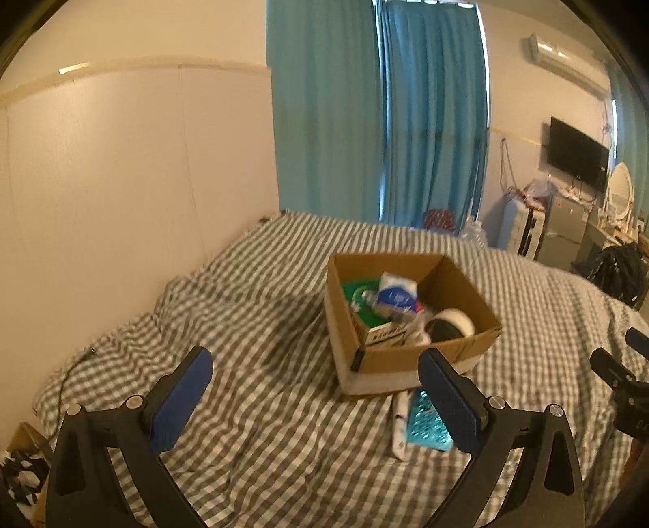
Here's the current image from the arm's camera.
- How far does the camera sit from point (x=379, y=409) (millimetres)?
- 284 mm or so.
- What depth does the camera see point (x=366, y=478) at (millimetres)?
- Point (x=366, y=478) sits about 205 mm away.
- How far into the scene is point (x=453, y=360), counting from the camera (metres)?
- I'd say 0.258 m.
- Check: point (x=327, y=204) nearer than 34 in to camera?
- No
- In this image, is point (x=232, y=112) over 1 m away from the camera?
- No
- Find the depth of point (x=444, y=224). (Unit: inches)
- It's 76.5 in away.
